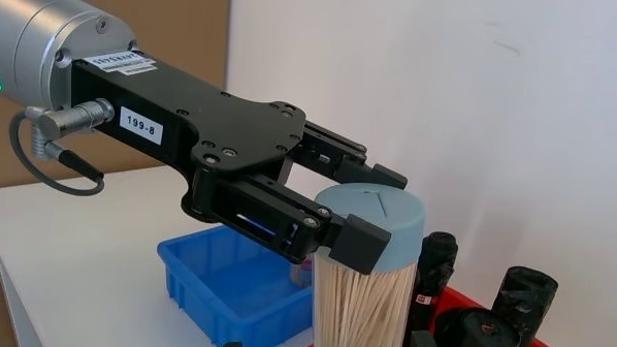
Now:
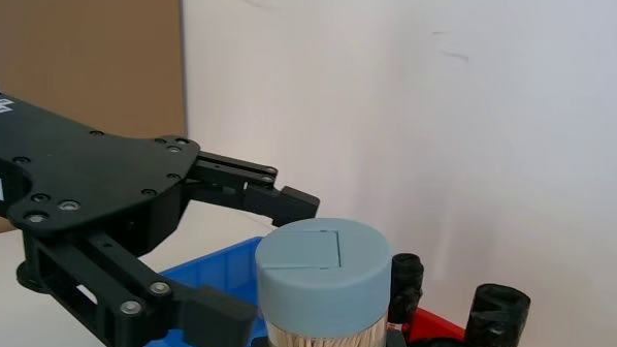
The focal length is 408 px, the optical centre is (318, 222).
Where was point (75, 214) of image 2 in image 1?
[237, 159]
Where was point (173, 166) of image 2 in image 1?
[292, 129]
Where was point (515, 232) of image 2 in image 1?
[546, 223]
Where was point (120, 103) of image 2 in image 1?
hidden
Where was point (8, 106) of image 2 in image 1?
[154, 65]
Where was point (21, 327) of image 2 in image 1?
[75, 266]
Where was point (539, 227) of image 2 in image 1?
[570, 220]
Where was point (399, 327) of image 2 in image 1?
[428, 301]
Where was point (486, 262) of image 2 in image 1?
[513, 249]
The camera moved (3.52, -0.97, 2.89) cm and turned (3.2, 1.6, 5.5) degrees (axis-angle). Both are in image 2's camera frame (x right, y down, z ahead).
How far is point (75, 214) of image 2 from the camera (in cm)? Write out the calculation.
Match in image 1: (237, 159)
Lens distortion: small
With the camera's turn undone = (237, 159) rotated by (-3.2, -1.6, -5.5) degrees = (221, 190)
Shift in x = 221 - 75 = 146 px
Pixels from centre = 221 - 318 = -97 px
Depth = (focal length * move right - pixels from centre * move ahead) / shift = (408 * 3.52 - (-97) * 2.89) / 146 = (1436.16 - (-280.33)) / 146 = 1716.49 / 146 = 11.8 cm
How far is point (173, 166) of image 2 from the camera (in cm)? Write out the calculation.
Match in image 1: (292, 129)
Lens distortion: small
With the camera's turn undone = (292, 129) rotated by (-3.2, -1.6, -5.5) degrees = (273, 156)
Shift in x = 273 - 173 = 100 px
Pixels from centre = 273 - 318 = -45 px
Depth = (focal length * move right - pixels from centre * move ahead) / shift = (408 * 3.52 - (-45) * 2.89) / 100 = (1436.16 - (-130.05)) / 100 = 1566.21 / 100 = 15.7 cm
